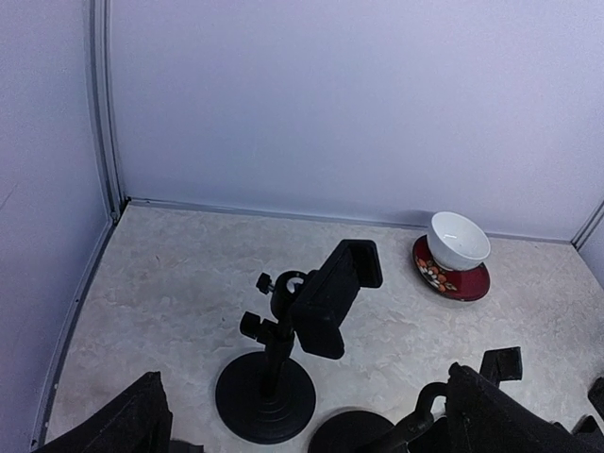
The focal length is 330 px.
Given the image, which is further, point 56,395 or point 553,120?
point 553,120

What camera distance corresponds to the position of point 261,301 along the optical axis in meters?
0.446

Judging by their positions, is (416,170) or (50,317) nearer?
(50,317)

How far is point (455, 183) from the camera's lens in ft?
1.991

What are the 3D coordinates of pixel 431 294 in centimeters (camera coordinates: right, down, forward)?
(21.0, 11.1, 51.1)

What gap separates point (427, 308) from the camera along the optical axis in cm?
48.6

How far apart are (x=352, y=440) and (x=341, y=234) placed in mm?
350

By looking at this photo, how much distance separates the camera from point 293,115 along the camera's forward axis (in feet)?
1.638

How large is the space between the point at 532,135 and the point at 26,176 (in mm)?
823

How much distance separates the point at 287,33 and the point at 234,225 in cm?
31.4

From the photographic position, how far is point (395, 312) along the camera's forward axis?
1.543ft

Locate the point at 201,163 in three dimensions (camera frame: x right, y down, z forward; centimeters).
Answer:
(-17.2, -10.7, 54.3)

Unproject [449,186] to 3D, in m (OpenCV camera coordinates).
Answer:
(0.289, -0.080, 0.612)

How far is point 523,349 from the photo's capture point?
0.446 metres

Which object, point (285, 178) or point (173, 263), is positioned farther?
point (285, 178)

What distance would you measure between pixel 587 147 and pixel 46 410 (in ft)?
3.563

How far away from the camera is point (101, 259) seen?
44.0 centimetres

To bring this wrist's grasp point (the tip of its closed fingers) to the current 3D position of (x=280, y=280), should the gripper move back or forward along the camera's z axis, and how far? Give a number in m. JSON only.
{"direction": "forward", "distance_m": 0.117}

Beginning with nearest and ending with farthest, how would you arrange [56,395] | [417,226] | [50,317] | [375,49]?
1. [56,395]
2. [50,317]
3. [375,49]
4. [417,226]

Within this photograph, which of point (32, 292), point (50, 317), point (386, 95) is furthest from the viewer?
point (386, 95)

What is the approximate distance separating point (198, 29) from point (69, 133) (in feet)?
0.764

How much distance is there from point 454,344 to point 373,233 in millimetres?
249

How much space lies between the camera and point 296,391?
0.344 metres

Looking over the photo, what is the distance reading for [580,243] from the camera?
0.755 meters

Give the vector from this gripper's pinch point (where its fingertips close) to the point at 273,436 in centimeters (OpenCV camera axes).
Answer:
(-3.2, 16.7, 20.6)

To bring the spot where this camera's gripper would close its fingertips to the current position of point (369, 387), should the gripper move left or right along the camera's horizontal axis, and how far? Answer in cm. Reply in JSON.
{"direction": "right", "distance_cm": 8.1}

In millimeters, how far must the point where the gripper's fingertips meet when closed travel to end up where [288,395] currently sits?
276
